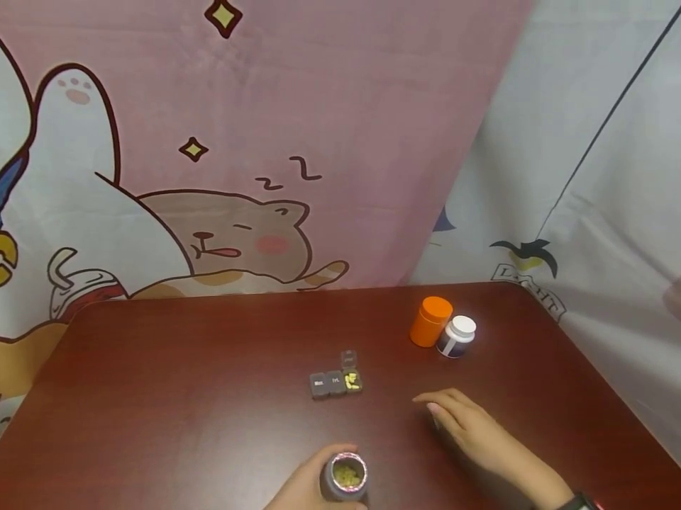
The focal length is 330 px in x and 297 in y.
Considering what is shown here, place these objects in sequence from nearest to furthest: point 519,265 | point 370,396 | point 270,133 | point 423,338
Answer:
1. point 270,133
2. point 370,396
3. point 423,338
4. point 519,265

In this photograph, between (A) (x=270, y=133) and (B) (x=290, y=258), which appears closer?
(A) (x=270, y=133)

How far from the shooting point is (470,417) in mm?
437

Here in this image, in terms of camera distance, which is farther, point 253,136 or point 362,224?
point 362,224

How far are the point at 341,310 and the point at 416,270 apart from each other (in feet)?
0.65

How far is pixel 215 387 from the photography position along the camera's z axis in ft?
1.78

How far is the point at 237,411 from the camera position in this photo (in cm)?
52.0

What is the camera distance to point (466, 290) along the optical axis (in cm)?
80.9

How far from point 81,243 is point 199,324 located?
278mm

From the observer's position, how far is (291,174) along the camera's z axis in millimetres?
515

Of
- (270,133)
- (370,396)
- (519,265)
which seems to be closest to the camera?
(270,133)

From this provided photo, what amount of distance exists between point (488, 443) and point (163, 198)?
0.59 metres

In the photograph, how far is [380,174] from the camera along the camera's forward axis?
1.765 feet

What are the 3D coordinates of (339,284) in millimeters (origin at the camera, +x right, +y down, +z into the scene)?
(-4, 76, 759)

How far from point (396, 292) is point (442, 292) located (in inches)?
4.35

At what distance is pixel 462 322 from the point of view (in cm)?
60.4

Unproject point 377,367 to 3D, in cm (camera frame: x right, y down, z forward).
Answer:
(6.7, 23.3, 62.1)

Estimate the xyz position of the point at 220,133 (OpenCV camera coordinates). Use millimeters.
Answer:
(-170, -192, 453)

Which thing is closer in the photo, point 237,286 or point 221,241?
point 221,241

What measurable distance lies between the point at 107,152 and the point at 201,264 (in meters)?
0.28

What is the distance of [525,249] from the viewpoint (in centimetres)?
72.0

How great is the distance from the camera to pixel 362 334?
0.68 metres

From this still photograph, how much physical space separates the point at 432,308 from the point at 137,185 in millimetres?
541
